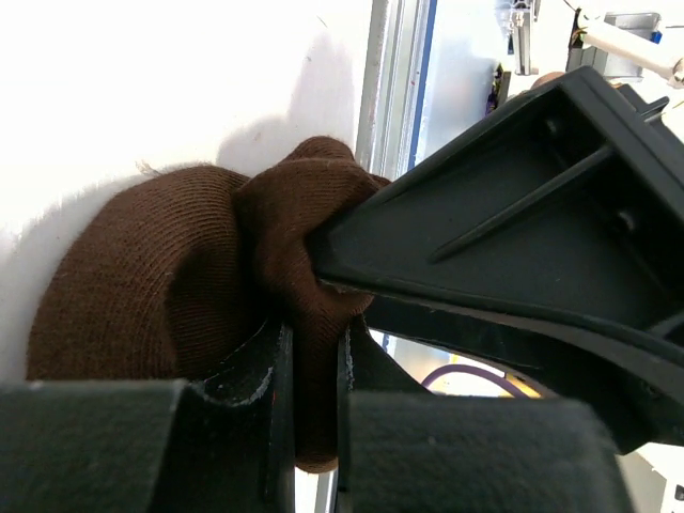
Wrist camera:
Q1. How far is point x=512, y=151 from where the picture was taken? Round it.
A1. 4 inches

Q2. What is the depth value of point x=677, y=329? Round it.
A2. 3 inches

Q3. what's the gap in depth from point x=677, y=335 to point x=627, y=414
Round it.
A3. 2 inches

